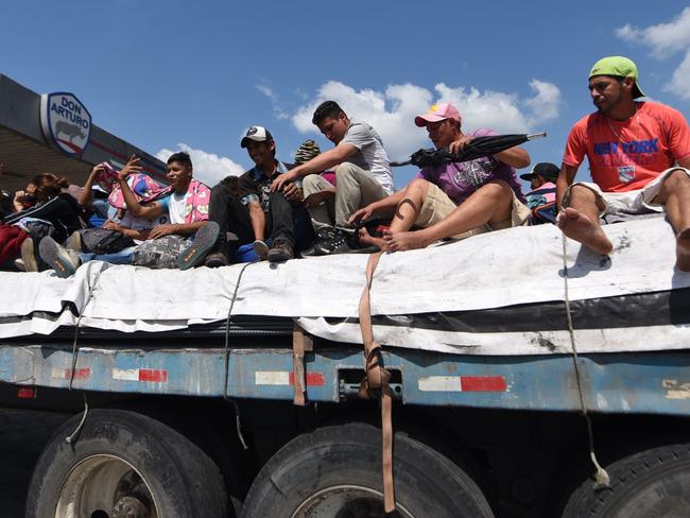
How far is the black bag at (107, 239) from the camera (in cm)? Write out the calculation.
Edges: (80, 241), (133, 241)
Actual size ≈ 36.2 cm
Apparent size = 133 - 80 = 53 px
Focal length ≈ 530 px
Depth = focal length · actual size / apparent size = 530 · 36.2 / 53 = 362.0 cm
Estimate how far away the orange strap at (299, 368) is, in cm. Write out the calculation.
Edges: (297, 323), (297, 405)
Actual size ≈ 36.2 cm
Apparent size = 405 - 323 = 82 px
Depth = focal length · actual size / apparent size = 530 · 36.2 / 82 = 234.0 cm
